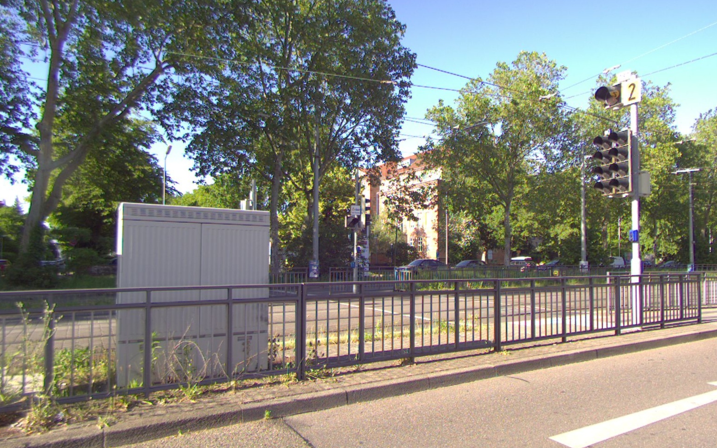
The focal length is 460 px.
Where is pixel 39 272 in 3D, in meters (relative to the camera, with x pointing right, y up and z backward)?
(-11.96, -1.76, -17.01)

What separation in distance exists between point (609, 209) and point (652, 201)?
987 cm

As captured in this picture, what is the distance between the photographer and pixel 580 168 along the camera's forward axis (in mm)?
37188

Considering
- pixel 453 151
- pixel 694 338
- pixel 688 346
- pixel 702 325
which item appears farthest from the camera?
pixel 453 151

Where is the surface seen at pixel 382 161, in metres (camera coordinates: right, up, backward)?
(1.53, 3.79, -29.09)

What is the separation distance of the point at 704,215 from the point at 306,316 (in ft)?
220

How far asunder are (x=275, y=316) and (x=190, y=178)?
1525 cm

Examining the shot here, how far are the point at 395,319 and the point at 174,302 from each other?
19.1 feet

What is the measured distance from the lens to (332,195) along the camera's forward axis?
46205mm

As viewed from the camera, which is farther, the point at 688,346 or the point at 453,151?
the point at 453,151

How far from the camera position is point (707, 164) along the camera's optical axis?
180 ft

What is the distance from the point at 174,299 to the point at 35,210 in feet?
56.8

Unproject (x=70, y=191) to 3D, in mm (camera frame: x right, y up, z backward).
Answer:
(-22189, 2378, -35293)

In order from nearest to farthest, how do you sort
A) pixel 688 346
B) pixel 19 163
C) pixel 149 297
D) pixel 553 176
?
pixel 149 297 < pixel 688 346 < pixel 19 163 < pixel 553 176

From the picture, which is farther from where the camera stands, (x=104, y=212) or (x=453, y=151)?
(x=104, y=212)

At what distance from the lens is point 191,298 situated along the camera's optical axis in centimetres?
409

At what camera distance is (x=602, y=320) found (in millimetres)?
8496

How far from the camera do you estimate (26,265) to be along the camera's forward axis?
660 inches

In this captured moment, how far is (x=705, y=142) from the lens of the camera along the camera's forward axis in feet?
153

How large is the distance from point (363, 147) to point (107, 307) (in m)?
24.3

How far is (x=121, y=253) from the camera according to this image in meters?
4.08

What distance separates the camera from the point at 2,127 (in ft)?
64.4

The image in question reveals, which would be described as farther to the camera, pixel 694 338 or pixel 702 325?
pixel 702 325
